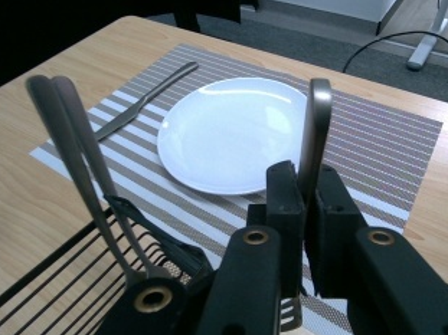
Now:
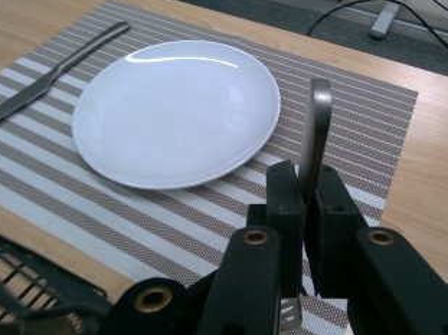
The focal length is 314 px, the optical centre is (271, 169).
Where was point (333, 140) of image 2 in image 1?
[363, 161]
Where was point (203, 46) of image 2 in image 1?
[259, 82]
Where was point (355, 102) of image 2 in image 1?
[385, 131]
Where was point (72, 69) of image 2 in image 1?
[154, 100]
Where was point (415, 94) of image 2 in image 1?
[440, 124]
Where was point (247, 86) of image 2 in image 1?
[293, 116]
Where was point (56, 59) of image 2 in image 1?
[142, 92]
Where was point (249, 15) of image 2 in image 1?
[291, 48]
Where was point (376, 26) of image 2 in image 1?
[413, 58]
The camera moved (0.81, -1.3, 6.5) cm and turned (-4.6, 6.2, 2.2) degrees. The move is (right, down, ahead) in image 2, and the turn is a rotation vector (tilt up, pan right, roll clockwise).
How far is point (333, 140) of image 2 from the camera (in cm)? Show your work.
Match in image 1: (363, 161)
Lens distortion: small
Corrected for the turn = (363, 161) rotated by (4.6, -6.2, -2.2) degrees = (327, 133)
Shift in y = 133 - 140 = -7 px, too small to triangulate
Depth by eye ~ 30.8 cm
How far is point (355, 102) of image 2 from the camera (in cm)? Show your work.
Match in image 1: (385, 131)
Lens distortion: small
Corrected for the turn = (385, 131) rotated by (4.6, -6.2, -2.2) degrees = (347, 103)
Shift in x = 347 - 355 = -8 px, too small to triangulate
Depth by eye ~ 33.7 cm
